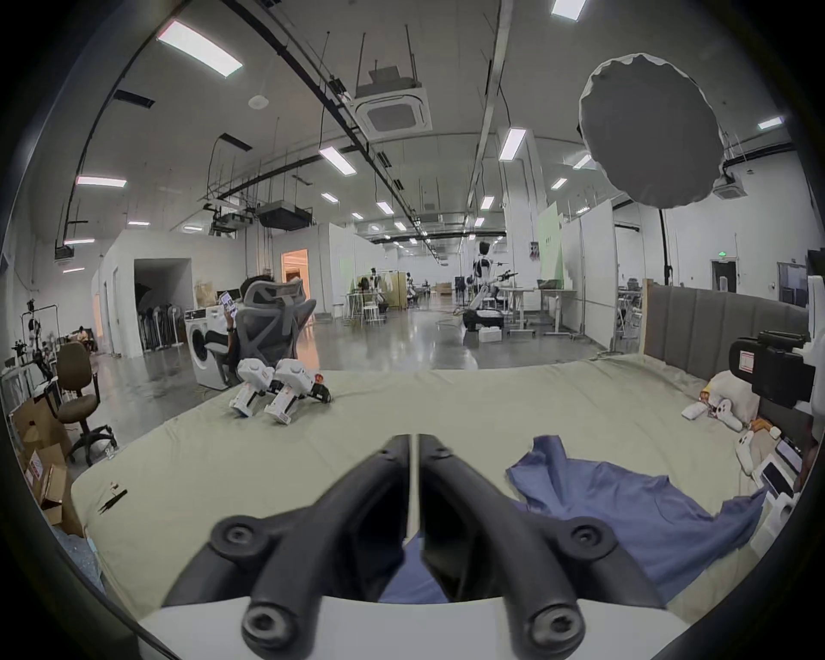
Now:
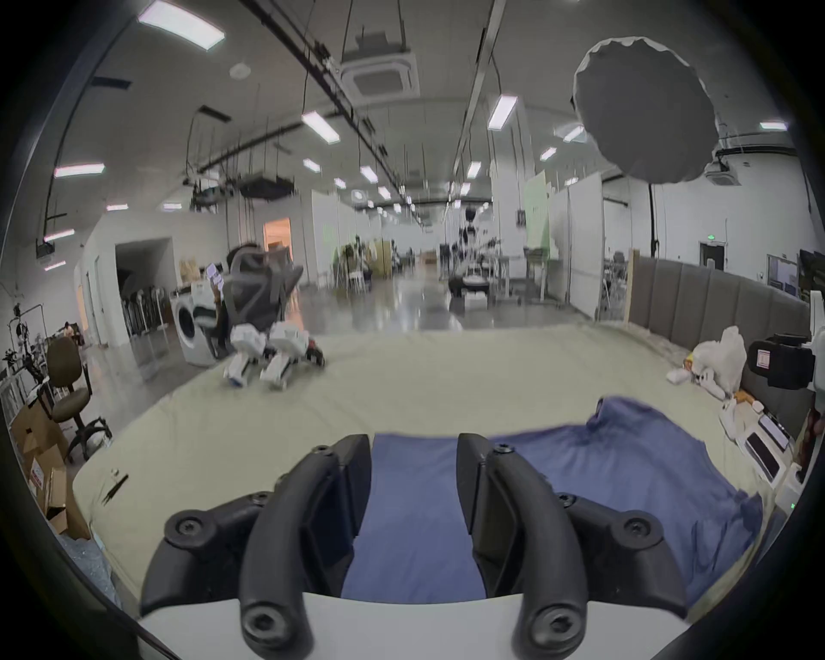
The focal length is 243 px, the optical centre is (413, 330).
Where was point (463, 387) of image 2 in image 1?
[469, 430]
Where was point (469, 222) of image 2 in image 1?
[483, 255]
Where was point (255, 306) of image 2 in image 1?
[266, 337]
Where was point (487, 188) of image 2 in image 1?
[501, 221]
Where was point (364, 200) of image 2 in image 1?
[381, 233]
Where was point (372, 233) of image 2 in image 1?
[388, 265]
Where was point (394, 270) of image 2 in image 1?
[409, 302]
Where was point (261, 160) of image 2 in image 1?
[280, 190]
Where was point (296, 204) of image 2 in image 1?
[313, 235]
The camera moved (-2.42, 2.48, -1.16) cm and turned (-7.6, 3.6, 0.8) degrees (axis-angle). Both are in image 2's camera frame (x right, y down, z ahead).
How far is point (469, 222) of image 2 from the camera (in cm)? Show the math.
Same point in image 1: (483, 255)
Lens distortion: too large to triangulate
Estimated depth ≈ 376.1 cm
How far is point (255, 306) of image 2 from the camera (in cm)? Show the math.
Same point in image 1: (266, 337)
Lens distortion: too large to triangulate
Estimated depth ≈ 113.3 cm
